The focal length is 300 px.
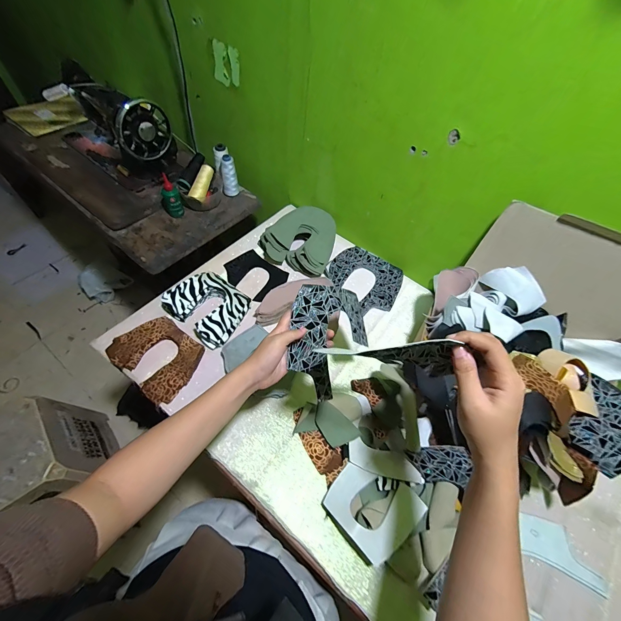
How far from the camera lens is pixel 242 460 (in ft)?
1.693

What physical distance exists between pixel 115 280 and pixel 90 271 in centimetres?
10.4

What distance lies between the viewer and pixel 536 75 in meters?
0.404

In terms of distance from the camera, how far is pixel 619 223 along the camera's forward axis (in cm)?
45.8

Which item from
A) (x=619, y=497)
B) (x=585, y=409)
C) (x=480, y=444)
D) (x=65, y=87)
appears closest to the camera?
(x=480, y=444)

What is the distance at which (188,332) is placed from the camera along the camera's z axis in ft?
2.138

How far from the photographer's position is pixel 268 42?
621 millimetres

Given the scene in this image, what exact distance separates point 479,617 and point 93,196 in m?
1.048

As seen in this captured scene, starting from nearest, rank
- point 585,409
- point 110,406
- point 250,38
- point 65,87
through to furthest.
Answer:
point 585,409 < point 250,38 < point 65,87 < point 110,406

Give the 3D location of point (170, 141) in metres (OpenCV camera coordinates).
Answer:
(-0.374, -0.450, 0.791)

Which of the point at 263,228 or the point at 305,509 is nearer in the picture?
the point at 305,509

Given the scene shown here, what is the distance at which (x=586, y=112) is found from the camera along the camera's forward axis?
397 mm

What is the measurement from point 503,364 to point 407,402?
257mm

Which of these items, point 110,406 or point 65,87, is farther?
point 110,406

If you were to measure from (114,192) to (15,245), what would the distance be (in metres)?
1.269

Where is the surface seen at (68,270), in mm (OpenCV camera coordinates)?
(-1247, -207, 1523)

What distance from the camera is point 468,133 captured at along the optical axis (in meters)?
0.497

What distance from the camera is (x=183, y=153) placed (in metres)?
0.917

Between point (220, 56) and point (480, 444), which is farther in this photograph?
point (220, 56)

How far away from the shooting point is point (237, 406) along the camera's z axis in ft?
1.321

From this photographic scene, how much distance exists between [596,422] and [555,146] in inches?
16.40

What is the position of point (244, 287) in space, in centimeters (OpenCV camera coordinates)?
(-15.7, -5.5, 70.6)

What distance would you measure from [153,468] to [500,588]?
343 millimetres
